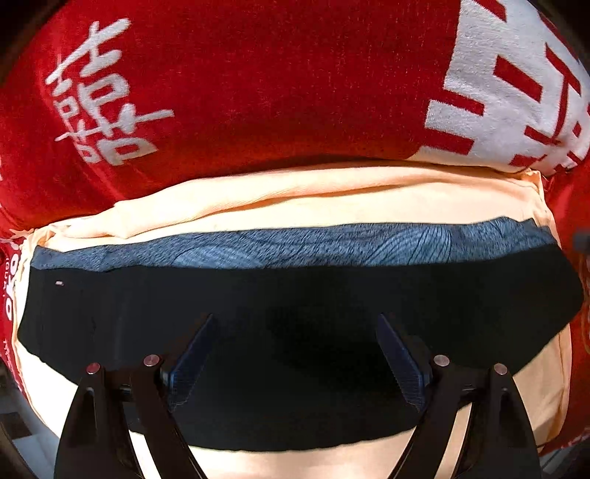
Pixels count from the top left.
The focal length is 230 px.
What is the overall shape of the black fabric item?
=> It is a wide, elongated shape with a fairly straight top edge and a curved lower edge.
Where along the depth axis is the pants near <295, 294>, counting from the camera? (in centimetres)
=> 16.4
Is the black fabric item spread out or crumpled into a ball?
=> The black fabric item is spread out mostly flat.
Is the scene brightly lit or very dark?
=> Brightly lit
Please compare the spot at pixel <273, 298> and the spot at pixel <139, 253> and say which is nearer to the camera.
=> spot at pixel <273, 298>
